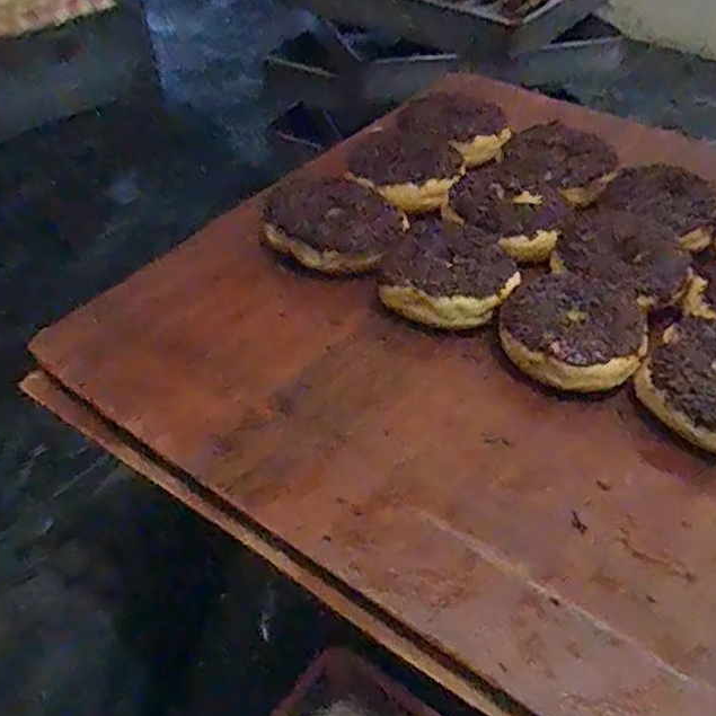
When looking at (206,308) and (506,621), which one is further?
(206,308)

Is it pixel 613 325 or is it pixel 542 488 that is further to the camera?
pixel 613 325

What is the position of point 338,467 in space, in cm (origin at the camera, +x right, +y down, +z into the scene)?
(-1.1, 6.1, 37.9)

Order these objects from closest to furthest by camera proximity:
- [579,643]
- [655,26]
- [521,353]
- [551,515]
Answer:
[579,643] → [551,515] → [521,353] → [655,26]

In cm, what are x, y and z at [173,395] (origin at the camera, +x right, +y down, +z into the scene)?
(-11.1, 2.2, 41.0)

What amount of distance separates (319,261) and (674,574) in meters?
0.30

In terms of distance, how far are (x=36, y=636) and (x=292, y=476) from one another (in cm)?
30.1

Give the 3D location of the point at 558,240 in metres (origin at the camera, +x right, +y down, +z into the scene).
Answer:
(0.144, -0.084, 0.490)

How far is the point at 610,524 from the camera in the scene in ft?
1.16

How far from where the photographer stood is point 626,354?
40.5 cm

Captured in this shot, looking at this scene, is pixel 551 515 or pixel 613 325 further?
pixel 613 325

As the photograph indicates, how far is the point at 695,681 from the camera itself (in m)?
0.29

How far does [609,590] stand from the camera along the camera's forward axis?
12.89 inches

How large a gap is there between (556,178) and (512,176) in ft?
0.12

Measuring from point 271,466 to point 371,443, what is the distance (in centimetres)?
5.8

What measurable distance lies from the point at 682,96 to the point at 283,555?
192.2cm

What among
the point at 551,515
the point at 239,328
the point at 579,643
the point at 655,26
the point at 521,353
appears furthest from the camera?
the point at 655,26

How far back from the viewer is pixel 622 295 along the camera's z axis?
444 millimetres

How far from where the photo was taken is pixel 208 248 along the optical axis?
1.699ft

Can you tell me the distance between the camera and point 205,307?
1.543 feet

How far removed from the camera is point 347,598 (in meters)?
0.33

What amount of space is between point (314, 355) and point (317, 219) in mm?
120

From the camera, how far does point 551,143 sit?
1.881 ft
